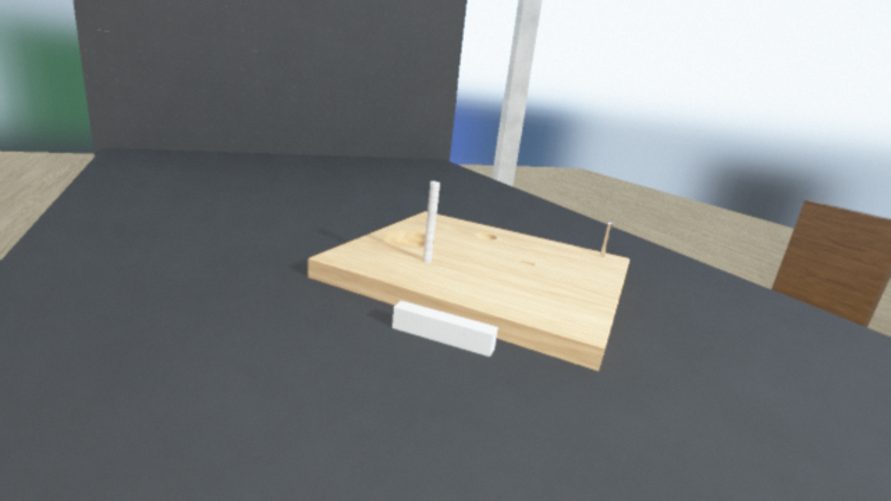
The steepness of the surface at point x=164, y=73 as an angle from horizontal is 90°.
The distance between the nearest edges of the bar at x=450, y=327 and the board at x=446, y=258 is 0.5 in.
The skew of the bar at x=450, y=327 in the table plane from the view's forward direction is 71°.
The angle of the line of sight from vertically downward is 71°.
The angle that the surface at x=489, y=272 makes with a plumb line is 90°.
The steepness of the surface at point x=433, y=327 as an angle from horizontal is 90°.
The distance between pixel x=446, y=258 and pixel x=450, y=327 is 4.3 in.
